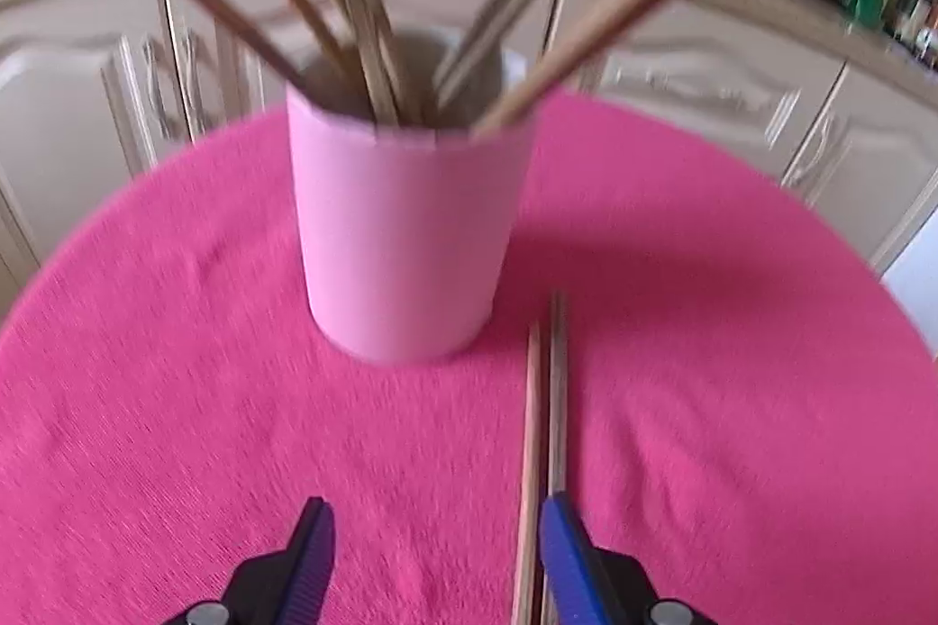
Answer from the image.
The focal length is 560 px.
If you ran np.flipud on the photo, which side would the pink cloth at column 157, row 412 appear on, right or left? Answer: left
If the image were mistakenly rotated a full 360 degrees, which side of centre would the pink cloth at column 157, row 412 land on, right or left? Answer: left
